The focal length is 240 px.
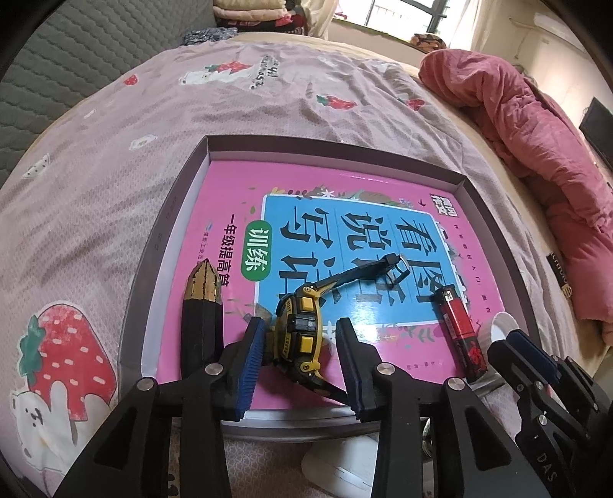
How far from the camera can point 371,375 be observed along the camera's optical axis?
0.076m

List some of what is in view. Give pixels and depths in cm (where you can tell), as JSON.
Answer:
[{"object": "pink quilt", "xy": [536, 134]}, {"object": "shallow grey box", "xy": [169, 238], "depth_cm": 14.4}]

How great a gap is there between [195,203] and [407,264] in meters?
0.179

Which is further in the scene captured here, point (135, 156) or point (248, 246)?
point (135, 156)

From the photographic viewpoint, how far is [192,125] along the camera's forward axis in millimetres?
242

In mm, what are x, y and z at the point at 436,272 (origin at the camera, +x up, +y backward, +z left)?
(-9, -178, -114)

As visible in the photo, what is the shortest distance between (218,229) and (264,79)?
14.73 inches

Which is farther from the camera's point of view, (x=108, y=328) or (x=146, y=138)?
(x=146, y=138)

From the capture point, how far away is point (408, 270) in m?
0.172

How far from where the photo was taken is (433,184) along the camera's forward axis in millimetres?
242

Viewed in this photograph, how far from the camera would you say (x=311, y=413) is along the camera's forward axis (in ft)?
0.371

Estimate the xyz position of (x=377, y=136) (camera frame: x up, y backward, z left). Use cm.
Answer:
(18.6, -30.1, -11.1)

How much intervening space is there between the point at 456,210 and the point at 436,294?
13.6 centimetres

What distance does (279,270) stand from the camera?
0.159 metres

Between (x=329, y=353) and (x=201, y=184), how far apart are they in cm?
17.3

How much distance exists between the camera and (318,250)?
0.172 m

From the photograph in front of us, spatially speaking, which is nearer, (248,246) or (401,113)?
(248,246)

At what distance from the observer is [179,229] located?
0.157 meters
